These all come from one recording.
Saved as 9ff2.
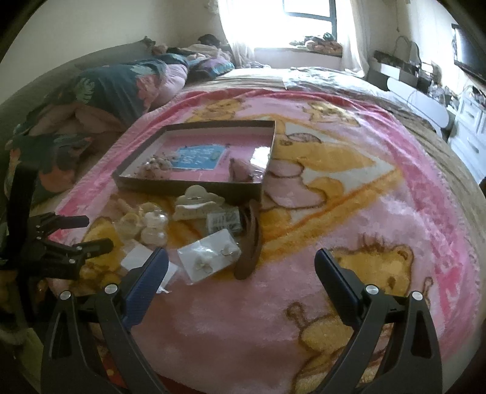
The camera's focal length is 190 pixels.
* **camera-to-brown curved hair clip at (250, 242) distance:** 198 millimetres
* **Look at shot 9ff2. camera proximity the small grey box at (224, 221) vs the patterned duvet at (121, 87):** the small grey box
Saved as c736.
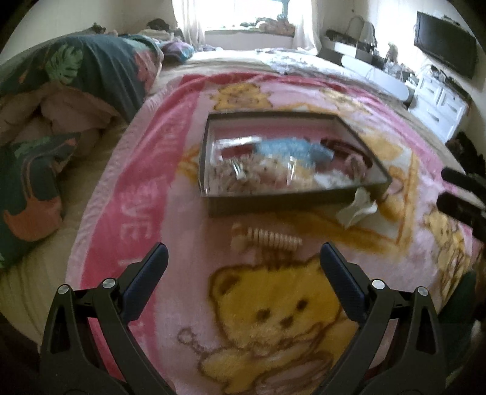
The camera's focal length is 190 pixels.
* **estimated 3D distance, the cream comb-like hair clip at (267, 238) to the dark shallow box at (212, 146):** 209 millimetres
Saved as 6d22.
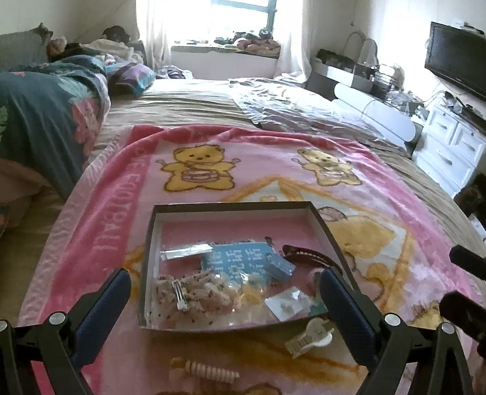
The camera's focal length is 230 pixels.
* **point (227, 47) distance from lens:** 2375 millimetres
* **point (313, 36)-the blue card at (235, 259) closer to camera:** the blue card at (235, 259)
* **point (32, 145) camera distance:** 271 millimetres
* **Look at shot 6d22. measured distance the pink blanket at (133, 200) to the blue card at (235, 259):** 241 millimetres
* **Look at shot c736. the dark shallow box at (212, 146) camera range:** 334 millimetres
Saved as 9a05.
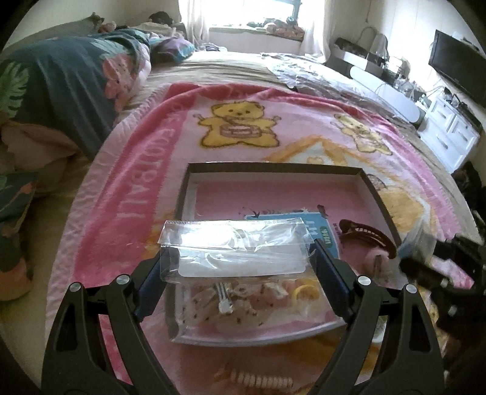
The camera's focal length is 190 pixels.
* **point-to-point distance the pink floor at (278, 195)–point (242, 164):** 69 millimetres
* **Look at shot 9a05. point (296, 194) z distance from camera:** 281 millimetres
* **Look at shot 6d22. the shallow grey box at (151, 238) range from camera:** 343 millimetres
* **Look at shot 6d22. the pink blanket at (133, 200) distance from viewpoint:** 434 millimetres
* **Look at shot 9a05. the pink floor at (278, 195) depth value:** 277 millimetres
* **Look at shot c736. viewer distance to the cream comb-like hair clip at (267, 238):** 200 millimetres
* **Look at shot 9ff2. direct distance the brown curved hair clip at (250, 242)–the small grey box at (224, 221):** 45 millimetres
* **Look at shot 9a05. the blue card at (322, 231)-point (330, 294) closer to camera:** point (330, 294)
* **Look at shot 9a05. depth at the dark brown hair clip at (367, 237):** 216 millimetres
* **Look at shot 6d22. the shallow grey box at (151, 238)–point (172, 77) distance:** 2175 millimetres
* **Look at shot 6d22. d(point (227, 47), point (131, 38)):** 1125 millimetres
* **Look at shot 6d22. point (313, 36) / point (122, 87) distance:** 2417 millimetres
